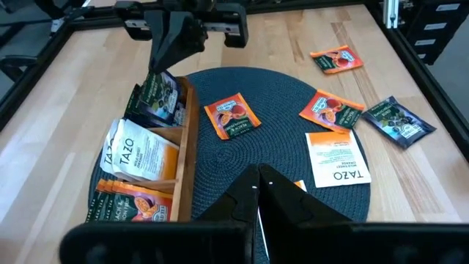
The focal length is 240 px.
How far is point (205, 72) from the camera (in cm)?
44.5
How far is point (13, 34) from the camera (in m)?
2.240
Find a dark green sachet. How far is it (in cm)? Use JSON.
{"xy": [157, 96], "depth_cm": 33.3}
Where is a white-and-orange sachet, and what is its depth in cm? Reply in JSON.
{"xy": [336, 157], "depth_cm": 31.4}
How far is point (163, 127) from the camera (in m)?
0.317
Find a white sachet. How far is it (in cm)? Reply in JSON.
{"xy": [138, 149], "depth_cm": 28.3}
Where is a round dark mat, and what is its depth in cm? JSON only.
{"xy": [272, 149], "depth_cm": 33.5}
